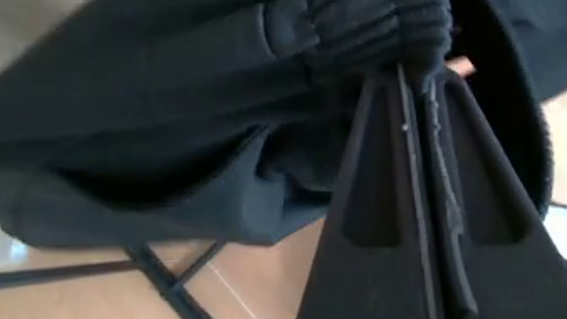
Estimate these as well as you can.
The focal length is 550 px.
Measured in 3D, the distance from the point at [566, 116] to the point at [280, 257] is 75 cm.
Measured in 3D, the distance from the point at [198, 292] to the point at [22, 316] is 40 cm.
Measured in 3D, the distance from the point at [71, 308] to the point at [237, 264] is 38 cm.
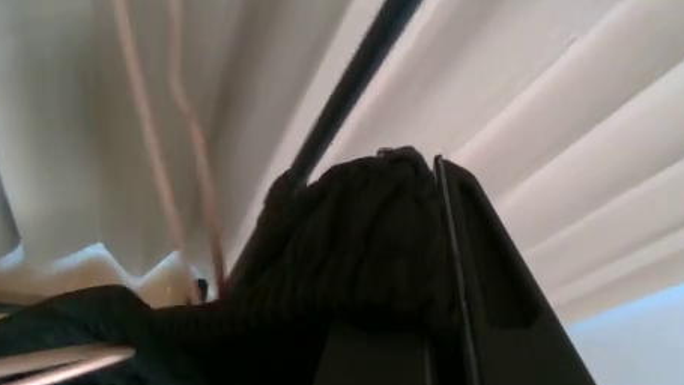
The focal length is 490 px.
Measured in 3D, the distance from the point at [642, 384] to the point at [38, 254] is 146 cm.
Measured in 3D, the distance from the point at [35, 14] to the point at [594, 242] is 97 cm.
Measured in 3D, the distance from the point at [460, 59] to the point at [421, 125] is 13 cm.
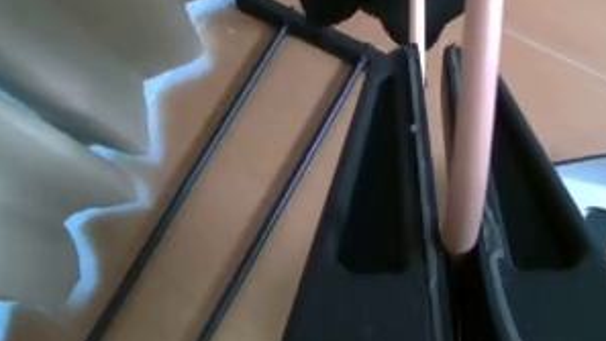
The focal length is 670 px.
Measured in 3D, the distance from the point at [564, 113] to the point at [221, 13] is 68 cm.
Measured in 3D, the distance from the point at [152, 109] to the point at [566, 99] is 77 cm.
Measured in 3D, the distance from the point at [37, 201] to the point at [321, 168] is 46 cm.
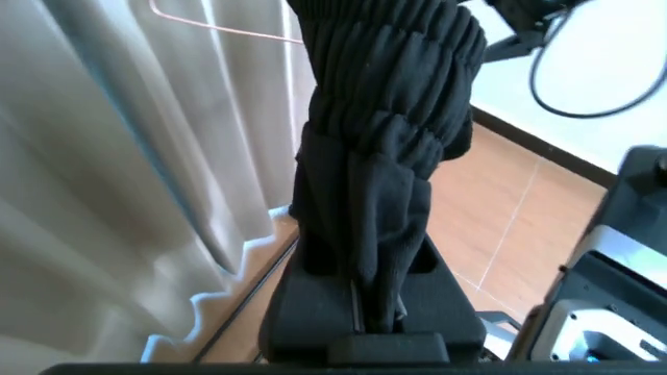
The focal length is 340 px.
Measured in 3D, the distance from the point at [225, 82] to the point at [70, 119] is 30 cm.
Measured in 3D, the distance from the point at [571, 114] to the point at [540, 188] is 36 cm.
Measured in 3D, the distance from the point at [589, 199] to the point at [478, 250] is 64 cm.
